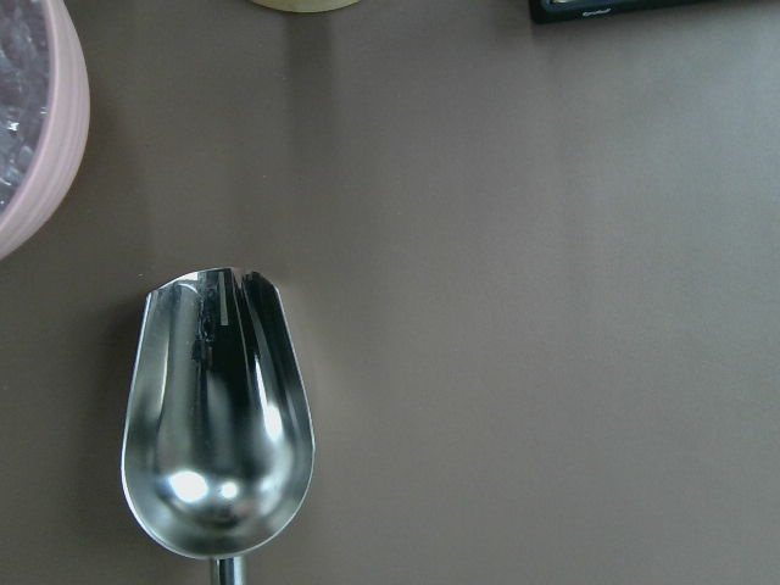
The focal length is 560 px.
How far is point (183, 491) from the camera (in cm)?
30.0
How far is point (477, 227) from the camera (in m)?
0.328
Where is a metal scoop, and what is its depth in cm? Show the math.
Location: (218, 427)
Edge pixels: (204, 558), (240, 271)
Span in pixels = √((240 − 204)² + (558 − 271)²) = 289 px
Physical span ≈ 15.0 cm
Distance = focal length × physical span ÷ span in pixels = 560 × 15.0 ÷ 289 = 29.1 cm
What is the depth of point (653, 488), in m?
0.339
